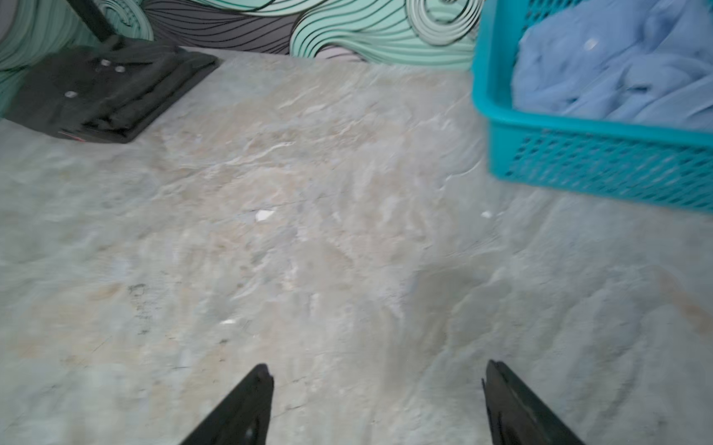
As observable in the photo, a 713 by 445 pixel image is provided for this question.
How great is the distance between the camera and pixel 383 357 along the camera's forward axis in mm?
235

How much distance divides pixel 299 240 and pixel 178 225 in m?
0.155

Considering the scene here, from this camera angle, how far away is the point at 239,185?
0.371 m

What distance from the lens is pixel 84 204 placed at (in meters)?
0.396

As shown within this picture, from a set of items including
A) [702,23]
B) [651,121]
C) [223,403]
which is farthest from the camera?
[702,23]

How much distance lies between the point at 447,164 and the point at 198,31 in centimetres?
57.4

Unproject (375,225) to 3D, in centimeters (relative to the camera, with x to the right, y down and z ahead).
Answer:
(2.3, 0.2, 30.6)

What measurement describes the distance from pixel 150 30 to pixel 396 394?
0.807m

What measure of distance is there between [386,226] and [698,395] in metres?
0.267

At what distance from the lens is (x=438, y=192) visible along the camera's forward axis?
314 millimetres

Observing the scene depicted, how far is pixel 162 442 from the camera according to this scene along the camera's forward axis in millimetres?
66

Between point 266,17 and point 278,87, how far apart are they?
0.446ft

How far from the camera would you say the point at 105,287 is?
31.7 cm

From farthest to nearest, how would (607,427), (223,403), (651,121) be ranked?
(651,121) → (607,427) → (223,403)

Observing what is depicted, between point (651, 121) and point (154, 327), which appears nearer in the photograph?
point (651, 121)

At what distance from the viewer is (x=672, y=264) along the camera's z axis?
23.2 cm

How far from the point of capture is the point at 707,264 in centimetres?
22.7

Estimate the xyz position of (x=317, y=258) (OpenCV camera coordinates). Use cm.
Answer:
(-3.8, 3.5, 29.5)

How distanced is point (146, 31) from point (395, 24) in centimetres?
56.0

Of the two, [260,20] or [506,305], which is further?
[260,20]

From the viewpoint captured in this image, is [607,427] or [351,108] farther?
[351,108]

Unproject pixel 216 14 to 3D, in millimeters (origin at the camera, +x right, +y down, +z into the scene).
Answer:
(-258, -364, 539)

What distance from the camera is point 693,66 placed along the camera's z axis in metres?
0.239
